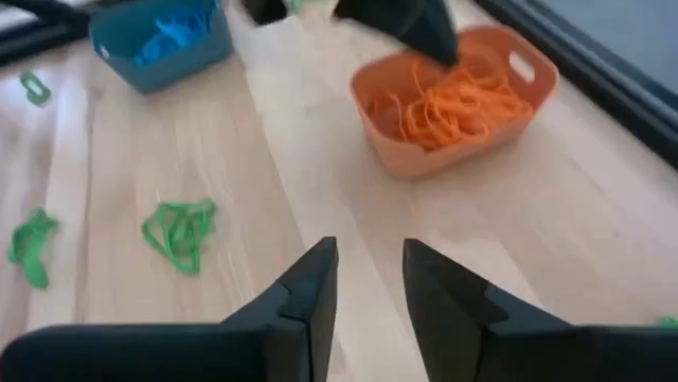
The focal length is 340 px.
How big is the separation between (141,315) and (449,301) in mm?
279

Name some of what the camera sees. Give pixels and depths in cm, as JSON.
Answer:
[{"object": "orange basket", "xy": [457, 101], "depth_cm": 29.5}]

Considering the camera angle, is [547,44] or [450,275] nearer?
[450,275]

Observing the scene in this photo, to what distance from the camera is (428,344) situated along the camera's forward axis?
0.273ft

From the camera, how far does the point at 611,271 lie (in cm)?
24.0

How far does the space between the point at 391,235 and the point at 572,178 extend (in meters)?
0.16

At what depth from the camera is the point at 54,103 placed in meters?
0.44

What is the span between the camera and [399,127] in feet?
1.03

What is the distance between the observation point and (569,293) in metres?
0.24

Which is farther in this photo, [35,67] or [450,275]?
[35,67]

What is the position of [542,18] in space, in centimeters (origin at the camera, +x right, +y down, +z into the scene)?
(21.7, -18.6, 36.6)

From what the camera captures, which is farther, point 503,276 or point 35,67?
point 35,67

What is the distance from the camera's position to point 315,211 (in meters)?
0.30

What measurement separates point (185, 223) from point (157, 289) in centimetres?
5.9

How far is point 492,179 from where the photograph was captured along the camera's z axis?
29.2 cm

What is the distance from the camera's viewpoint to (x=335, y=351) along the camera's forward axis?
23.7cm

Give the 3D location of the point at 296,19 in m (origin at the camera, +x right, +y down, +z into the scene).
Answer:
(-0.060, -0.231, 0.462)

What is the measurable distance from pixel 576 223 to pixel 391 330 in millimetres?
164
